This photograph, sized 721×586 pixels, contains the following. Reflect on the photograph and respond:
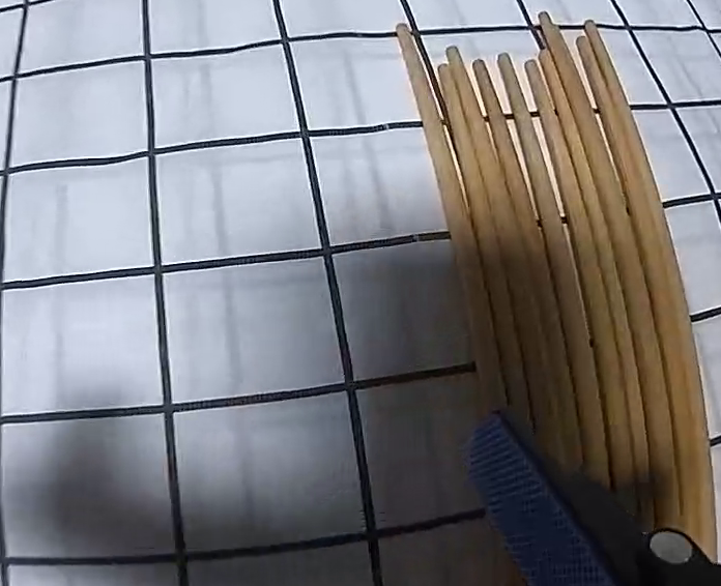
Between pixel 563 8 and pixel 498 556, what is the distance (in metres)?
0.197

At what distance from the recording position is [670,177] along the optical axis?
0.204 meters

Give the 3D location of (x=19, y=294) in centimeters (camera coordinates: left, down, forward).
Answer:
(9.5, 0.2, 16.0)

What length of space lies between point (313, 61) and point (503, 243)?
86mm

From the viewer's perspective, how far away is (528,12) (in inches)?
8.76

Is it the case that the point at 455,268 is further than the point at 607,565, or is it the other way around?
the point at 455,268

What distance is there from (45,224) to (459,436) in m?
0.132

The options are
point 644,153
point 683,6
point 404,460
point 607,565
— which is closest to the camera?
point 607,565

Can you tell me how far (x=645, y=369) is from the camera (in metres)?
0.174

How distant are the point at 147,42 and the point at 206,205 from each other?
68mm

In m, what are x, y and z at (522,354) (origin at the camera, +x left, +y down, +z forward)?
(-0.046, 0.018, 0.174)

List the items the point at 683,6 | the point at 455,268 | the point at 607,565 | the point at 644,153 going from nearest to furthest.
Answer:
the point at 607,565 → the point at 455,268 → the point at 644,153 → the point at 683,6

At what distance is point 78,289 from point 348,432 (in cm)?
8.4

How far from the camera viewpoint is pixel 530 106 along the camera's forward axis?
20.5cm

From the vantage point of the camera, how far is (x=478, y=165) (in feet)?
0.630

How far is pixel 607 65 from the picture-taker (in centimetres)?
21.3

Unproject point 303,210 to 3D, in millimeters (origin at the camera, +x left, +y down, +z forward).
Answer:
(16, -24, 181)

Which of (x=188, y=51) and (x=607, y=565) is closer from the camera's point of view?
(x=607, y=565)

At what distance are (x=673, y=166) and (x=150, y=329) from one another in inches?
7.20

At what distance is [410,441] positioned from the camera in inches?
6.39

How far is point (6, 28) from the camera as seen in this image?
0.191 meters

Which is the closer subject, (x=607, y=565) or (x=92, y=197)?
(x=607, y=565)

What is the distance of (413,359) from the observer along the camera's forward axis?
17.0 cm
